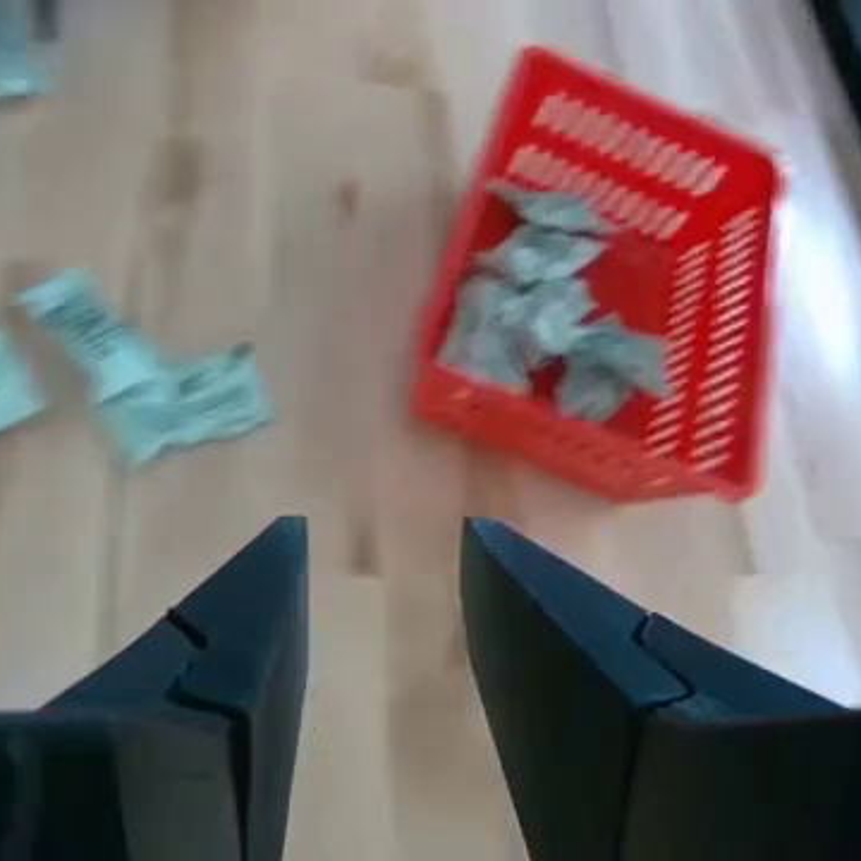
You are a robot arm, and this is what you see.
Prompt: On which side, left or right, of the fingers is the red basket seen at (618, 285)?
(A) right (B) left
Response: A

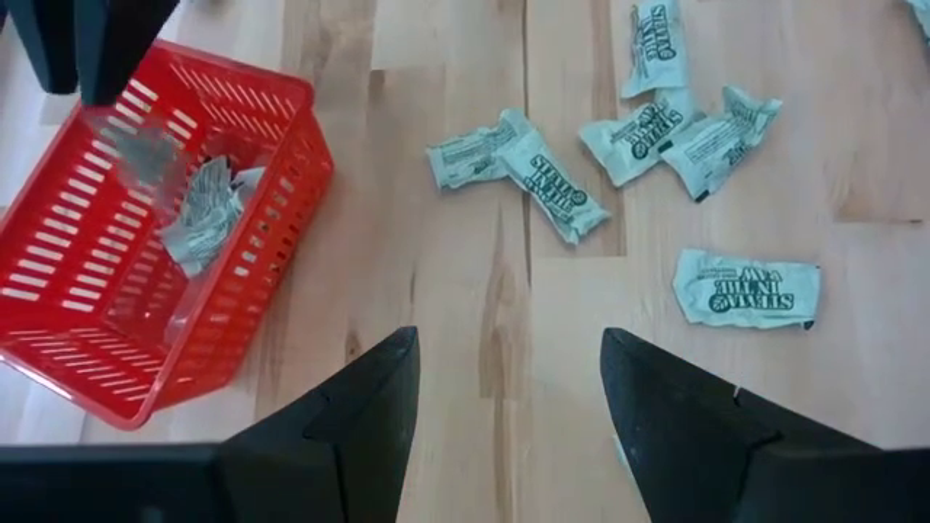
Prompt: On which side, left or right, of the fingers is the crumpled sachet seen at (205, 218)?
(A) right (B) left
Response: B

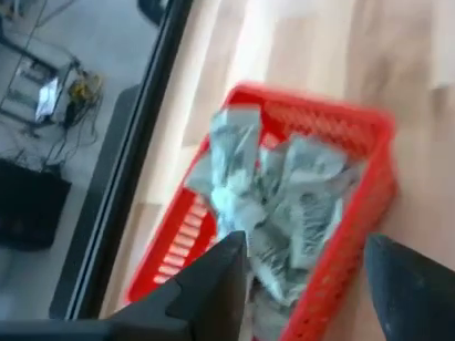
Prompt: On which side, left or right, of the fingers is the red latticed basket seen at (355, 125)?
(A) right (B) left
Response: A

